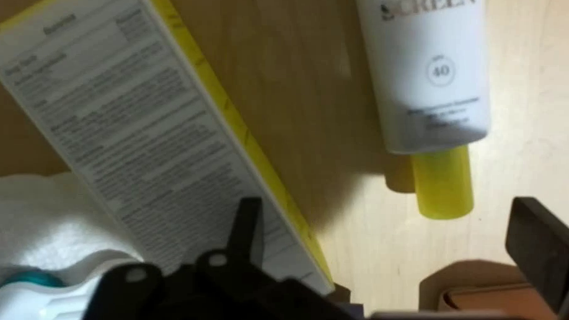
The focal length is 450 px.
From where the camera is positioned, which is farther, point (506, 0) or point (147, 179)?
point (506, 0)

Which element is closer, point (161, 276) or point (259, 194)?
point (161, 276)

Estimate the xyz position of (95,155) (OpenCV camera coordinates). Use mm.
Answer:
(-57, -1, 140)

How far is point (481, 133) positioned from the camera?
163 mm

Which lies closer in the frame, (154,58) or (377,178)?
(154,58)

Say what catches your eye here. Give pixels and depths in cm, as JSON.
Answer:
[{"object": "yellow-and-white box", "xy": [147, 108], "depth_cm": 13.7}]

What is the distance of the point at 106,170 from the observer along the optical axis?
0.142m

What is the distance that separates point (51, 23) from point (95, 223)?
8.5cm

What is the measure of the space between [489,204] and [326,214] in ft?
0.244

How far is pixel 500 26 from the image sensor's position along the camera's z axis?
0.585 ft

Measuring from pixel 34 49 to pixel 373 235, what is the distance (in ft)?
0.475

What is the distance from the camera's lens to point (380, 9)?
15.8cm

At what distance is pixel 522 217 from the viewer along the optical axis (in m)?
0.148

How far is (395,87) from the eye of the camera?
0.527ft

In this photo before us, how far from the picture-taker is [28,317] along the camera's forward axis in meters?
0.181

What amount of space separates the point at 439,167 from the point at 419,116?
0.022 meters

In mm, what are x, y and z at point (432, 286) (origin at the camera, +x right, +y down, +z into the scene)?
(70, 60, 211)

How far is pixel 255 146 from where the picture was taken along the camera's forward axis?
0.165 metres
